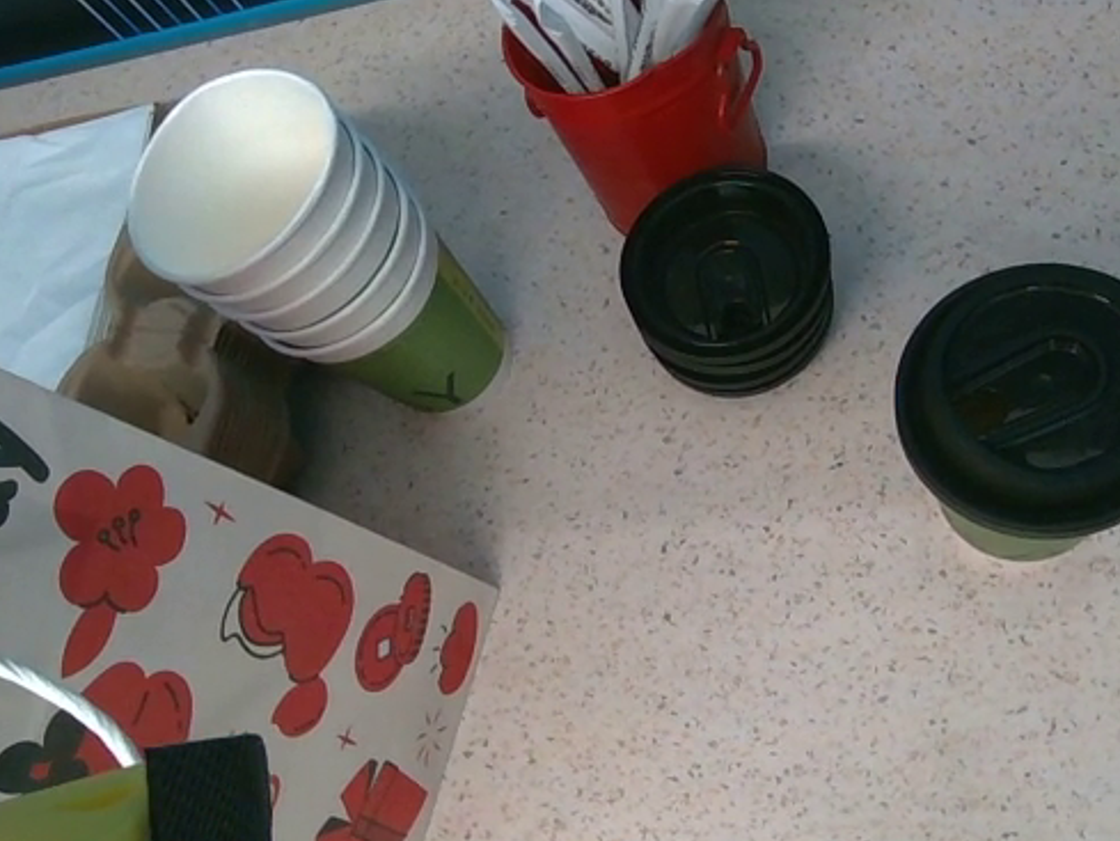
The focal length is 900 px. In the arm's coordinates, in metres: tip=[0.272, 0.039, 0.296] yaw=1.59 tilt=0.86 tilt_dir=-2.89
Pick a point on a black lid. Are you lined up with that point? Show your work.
Black lid: pixel (1050, 383)
Where the gripper would land if it went straight down: (881, 803)
Error right in the image ≈ 0.068 m
Error up in the image ≈ 0.116 m
Image right, in the arm's axes = (cos(yaw), sin(yaw)) = (cos(1.59), sin(1.59)) = (-0.019, 1.000)
Image up, in the arm's axes = (-sin(yaw), cos(yaw)) = (-1.000, -0.019)
Move = error right * image right + error up * image up = 0.068 * (-0.019, 1.000) + 0.116 * (-1.000, -0.019) = (-0.117, 0.066) m
Goal = tip + move = (0.272, 0.039) + (-0.117, 0.066) = (0.155, 0.105) m
Length of the move = sqrt((-0.117)^2 + 0.066^2) = 0.134 m
Lined up (within 0.02 m)? 0.134 >= 0.02, so no
